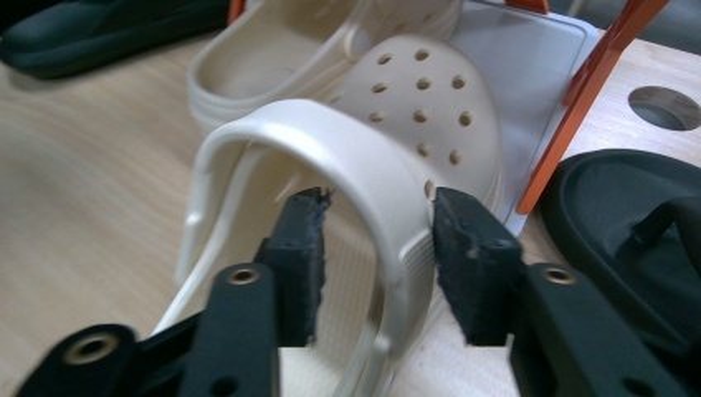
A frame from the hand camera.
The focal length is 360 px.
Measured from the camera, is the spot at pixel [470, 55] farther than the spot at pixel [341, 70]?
yes

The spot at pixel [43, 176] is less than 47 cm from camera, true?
yes

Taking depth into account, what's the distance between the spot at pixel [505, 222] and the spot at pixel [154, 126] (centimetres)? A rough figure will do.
Approximately 26 cm.

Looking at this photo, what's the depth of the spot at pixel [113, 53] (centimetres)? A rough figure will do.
31 cm or so.

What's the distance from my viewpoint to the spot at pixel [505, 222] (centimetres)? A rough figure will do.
Around 21 cm.

